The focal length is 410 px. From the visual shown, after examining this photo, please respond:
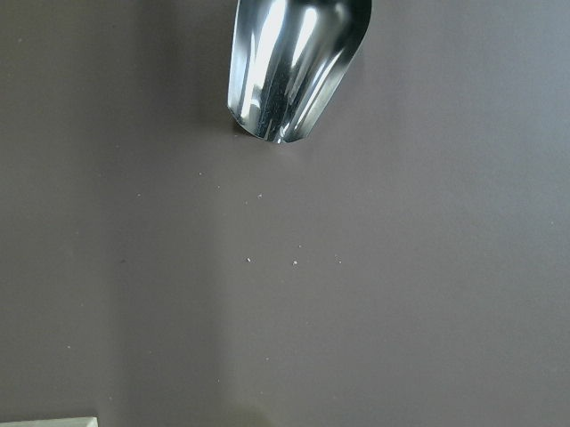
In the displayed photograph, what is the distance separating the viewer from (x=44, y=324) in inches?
13.81

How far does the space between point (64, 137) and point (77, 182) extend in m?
0.038

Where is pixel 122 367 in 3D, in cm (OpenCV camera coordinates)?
(-14.1, 13.4, 35.4)

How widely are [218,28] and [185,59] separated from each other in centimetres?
3.6

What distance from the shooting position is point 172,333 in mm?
352

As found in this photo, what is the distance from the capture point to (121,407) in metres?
0.356

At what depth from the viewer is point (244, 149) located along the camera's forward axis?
0.341 m

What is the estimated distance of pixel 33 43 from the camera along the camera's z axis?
334mm

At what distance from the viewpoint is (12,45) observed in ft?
1.095

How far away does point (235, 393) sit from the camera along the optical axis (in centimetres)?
35.6

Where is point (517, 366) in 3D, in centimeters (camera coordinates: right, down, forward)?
(20.1, 13.4, 35.6)

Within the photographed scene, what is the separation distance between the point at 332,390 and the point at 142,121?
27.9 centimetres

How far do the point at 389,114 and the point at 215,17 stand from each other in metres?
0.162

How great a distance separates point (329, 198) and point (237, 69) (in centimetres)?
12.6

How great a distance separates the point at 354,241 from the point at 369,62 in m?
0.148

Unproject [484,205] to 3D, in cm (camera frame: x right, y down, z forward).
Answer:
(16.7, -0.5, 34.5)

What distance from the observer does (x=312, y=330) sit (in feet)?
1.155

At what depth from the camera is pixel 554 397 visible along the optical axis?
0.358 m
